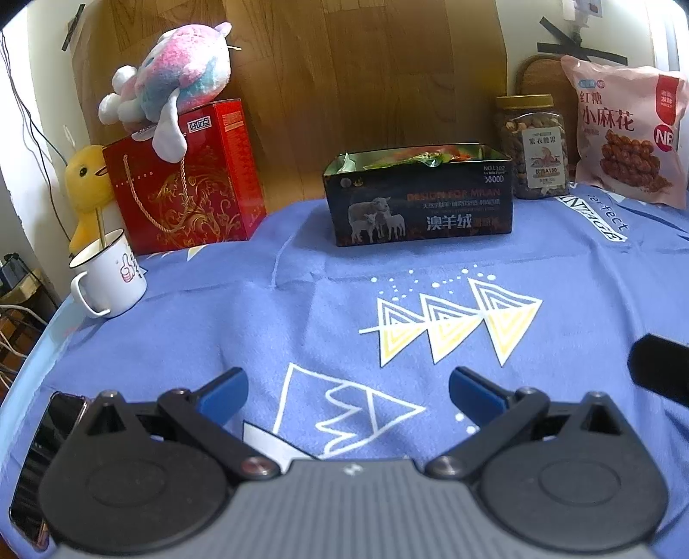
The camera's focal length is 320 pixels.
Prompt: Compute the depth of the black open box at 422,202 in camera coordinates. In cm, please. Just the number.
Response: 31.3

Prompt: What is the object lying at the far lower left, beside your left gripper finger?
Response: A phone

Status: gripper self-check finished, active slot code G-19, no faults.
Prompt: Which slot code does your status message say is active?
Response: The active slot code is G-19.

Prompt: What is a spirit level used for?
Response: A spirit level is used to check whether a surface is perfectly horizontal or vertical.

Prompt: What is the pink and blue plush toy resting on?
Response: The plush toy is resting on top of the red gift bag.

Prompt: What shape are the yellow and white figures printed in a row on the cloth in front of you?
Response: Triangles

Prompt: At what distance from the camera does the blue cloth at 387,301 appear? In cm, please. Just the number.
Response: 26.0

